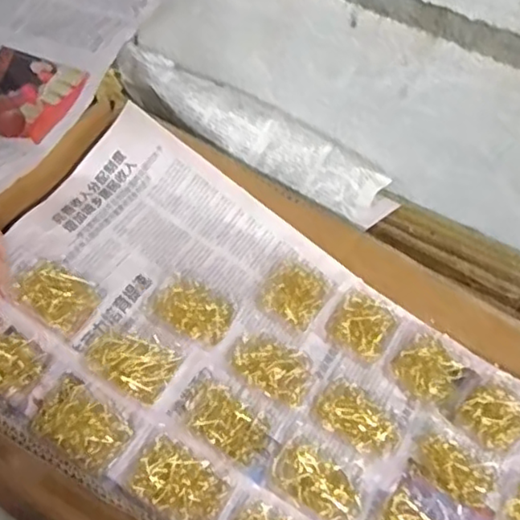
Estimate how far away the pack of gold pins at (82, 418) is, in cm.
46.8
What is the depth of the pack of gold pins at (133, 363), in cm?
50.6
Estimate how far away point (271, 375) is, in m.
0.524
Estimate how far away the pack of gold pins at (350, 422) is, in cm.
51.8
